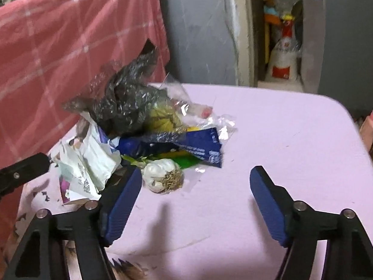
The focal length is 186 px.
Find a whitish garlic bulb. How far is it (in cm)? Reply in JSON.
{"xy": [162, 174], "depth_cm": 15.9}
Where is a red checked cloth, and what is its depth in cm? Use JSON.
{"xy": [45, 39], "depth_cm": 20.7}
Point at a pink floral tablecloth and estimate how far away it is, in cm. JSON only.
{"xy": [271, 144], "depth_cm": 19.2}
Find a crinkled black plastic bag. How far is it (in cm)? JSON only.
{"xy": [126, 102], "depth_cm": 16.7}
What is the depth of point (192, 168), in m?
0.18
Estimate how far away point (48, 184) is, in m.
0.17
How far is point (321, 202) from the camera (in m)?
0.12
